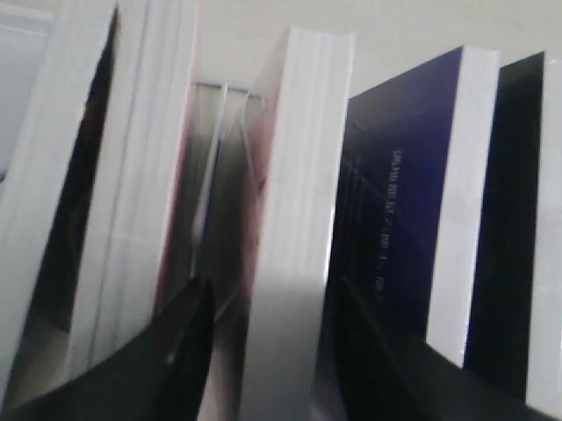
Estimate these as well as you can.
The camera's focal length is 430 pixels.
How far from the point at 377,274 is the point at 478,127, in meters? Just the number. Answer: 0.053
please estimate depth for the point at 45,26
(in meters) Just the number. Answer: 0.294
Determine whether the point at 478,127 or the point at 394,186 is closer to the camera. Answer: point at 478,127
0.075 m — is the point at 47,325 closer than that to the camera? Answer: No.
